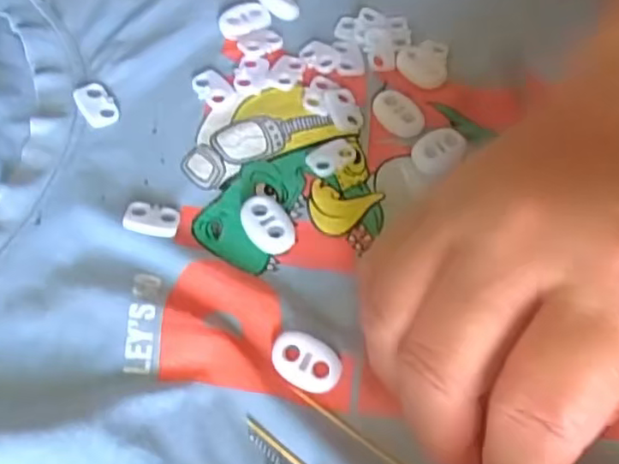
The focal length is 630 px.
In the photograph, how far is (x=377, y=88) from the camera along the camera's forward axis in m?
0.254

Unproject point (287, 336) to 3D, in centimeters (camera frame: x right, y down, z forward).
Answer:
(-0.7, 3.2, 19.6)

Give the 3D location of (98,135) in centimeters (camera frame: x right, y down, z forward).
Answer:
(-7.9, -3.6, 23.4)

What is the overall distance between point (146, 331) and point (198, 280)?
2.3 cm

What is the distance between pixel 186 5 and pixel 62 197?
102 mm

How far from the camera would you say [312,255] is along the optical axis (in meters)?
0.219

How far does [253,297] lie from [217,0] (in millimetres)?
139

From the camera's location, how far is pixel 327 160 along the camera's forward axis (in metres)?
0.234

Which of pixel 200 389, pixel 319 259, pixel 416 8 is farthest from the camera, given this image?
pixel 416 8

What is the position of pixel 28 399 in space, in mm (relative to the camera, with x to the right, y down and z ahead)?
(-83, 49, 185)

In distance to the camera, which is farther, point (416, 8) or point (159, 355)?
point (416, 8)

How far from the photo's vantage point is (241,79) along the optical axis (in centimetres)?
25.1

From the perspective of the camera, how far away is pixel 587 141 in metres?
0.157

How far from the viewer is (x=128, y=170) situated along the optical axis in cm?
22.8

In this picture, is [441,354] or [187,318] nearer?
[441,354]

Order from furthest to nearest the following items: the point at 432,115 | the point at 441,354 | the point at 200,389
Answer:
the point at 432,115, the point at 200,389, the point at 441,354

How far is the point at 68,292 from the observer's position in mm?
201

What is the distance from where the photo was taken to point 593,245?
0.136m

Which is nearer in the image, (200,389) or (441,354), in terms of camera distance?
(441,354)

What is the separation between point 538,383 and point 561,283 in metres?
0.022

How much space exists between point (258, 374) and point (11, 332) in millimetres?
79

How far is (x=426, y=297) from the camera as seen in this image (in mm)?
154

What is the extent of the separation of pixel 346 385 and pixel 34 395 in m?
0.093
